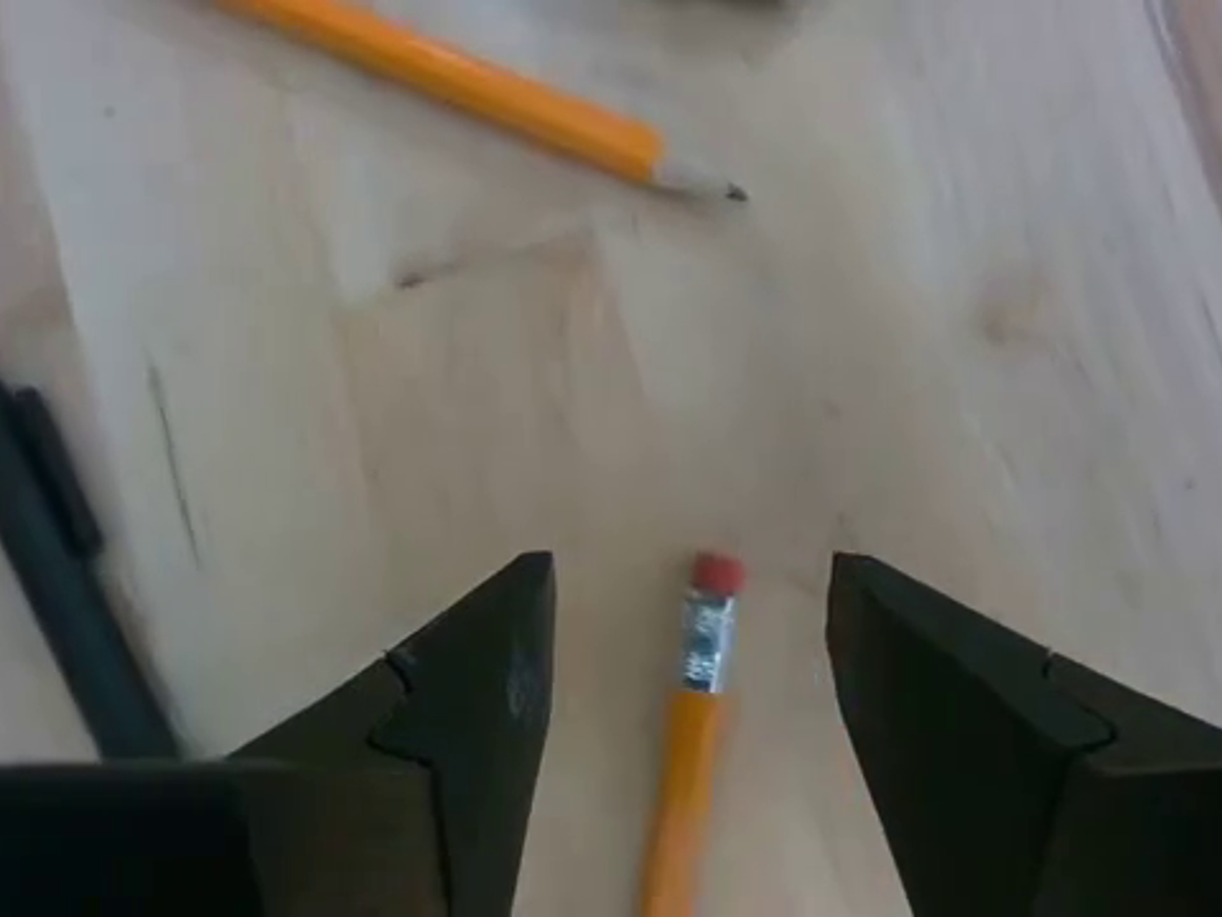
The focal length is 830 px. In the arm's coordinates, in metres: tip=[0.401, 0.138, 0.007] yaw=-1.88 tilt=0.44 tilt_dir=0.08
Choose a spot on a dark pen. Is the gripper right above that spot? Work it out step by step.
Dark pen: at (36, 551)
Going straight down, the gripper lands at: (714, 582)
Error right in the image: about -0.108 m
Error up in the image: about 0.002 m
Image right, in the arm's axes = (cos(yaw), sin(yaw)) = (cos(-1.88), sin(-1.88)) = (-0.304, -0.953)
Image up, in the arm's axes = (-sin(yaw), cos(yaw)) = (0.953, -0.304)
Move = error right * image right + error up * image up = -0.108 * (-0.304, -0.953) + 0.002 * (0.953, -0.304) = (0.035, 0.102) m
Target = tip + move = (0.401, 0.138) + (0.035, 0.102) = (0.436, 0.240) m
Distance to move = sqrt(0.035^2 + 0.102^2) = 0.108 m
Lined up (within 0.02 m)? 0.108 >= 0.02, so no
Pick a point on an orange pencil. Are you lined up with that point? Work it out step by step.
Orange pencil: at (686, 727)
Going straight down, the gripper lands at: (714, 582)
Error right in the image: about -0.004 m
Error up in the image: about -0.021 m
Image right, in the arm's axes = (cos(yaw), sin(yaw)) = (cos(-1.88), sin(-1.88)) = (-0.304, -0.953)
Image up, in the arm's axes = (-sin(yaw), cos(yaw)) = (0.953, -0.304)
Move = error right * image right + error up * image up = -0.004 * (-0.304, -0.953) + (-0.021) * (0.953, -0.304) = (-0.019, 0.010) m
Target = tip + move = (0.401, 0.138) + (-0.019, 0.010) = (0.382, 0.148) m
Distance to move = sqrt((-0.019)^2 + 0.010^2) = 0.021 m
Lined up (within 0.02 m)? 0.021 >= 0.02, so no
